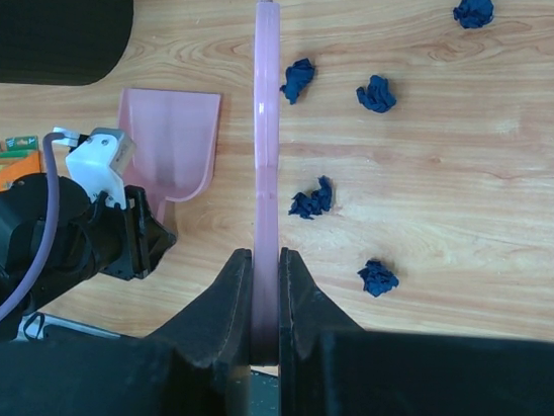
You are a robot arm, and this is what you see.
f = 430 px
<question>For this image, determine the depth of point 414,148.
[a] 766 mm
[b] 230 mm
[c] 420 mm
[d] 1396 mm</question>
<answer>c</answer>
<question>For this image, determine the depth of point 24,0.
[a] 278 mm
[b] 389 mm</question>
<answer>b</answer>
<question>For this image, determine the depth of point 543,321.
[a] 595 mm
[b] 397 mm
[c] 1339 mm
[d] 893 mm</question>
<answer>b</answer>
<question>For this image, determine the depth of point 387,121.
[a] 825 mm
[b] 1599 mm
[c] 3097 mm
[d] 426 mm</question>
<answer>d</answer>
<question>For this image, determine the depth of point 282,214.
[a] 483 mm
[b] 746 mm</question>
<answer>a</answer>
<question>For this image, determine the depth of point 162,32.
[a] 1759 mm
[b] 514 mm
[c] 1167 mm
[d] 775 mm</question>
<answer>b</answer>
